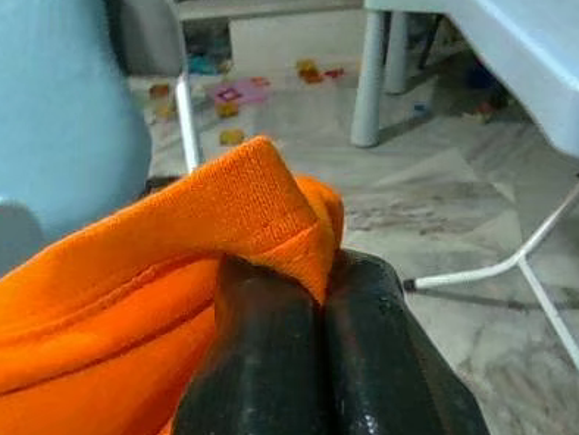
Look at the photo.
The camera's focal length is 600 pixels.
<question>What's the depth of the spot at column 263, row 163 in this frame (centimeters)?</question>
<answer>About 8.0 centimeters.</answer>
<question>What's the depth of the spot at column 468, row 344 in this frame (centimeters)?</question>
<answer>About 114.4 centimeters.</answer>
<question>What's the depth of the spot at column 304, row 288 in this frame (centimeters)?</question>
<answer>About 7.9 centimeters.</answer>
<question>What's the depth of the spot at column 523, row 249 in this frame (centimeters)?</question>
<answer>About 112.9 centimeters.</answer>
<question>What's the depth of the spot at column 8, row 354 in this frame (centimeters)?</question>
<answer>About 10.4 centimeters.</answer>
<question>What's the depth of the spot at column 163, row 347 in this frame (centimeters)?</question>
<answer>About 10.5 centimeters.</answer>
